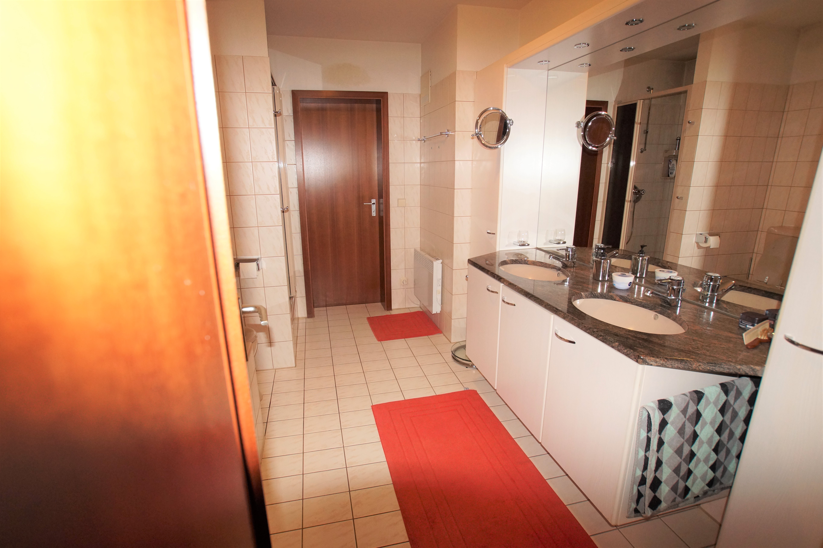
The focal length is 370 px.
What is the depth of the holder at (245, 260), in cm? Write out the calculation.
Endpoints: (234, 263), (259, 263)
Real span ~ 16.6 cm
Span in pixels = 259 - 234 = 25 px
Distance from the camera = focal length * real span / span in pixels = 370 * 16.6 / 25 = 245.7 cm
